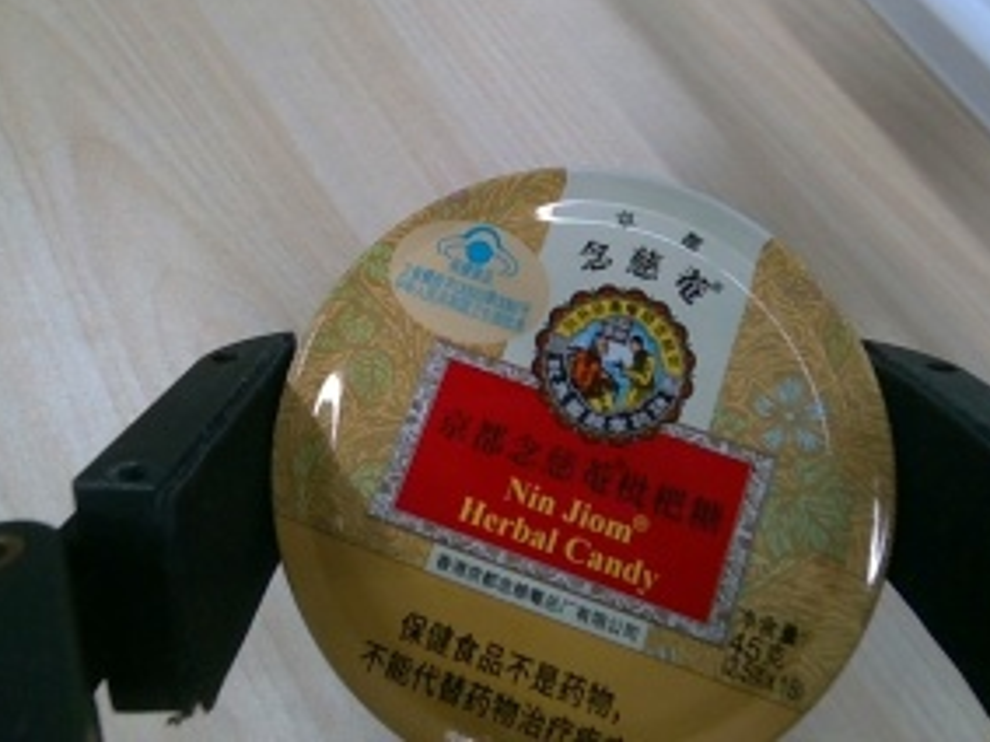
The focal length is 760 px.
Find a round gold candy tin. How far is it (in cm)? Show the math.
Position in the image: (582, 470)
Edges: (278, 456), (890, 456)
Span in the image = 890 - 278 = 612 px
True span ≈ 5.8 cm
Depth = focal length * true span / span in the image = 760 * 5.8 / 612 = 7.2 cm
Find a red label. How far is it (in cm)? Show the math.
Position in the image: (620, 512)
Edges: (420, 433), (730, 543)
Span in the image = sqrt((730 - 420)^2 + (543 - 433)^2) = 329 px
True span ≈ 3.1 cm
Depth = focal length * true span / span in the image = 760 * 3.1 / 329 = 7.2 cm
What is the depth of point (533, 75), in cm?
16.5
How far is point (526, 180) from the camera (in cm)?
7.8
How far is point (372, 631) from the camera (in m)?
0.069
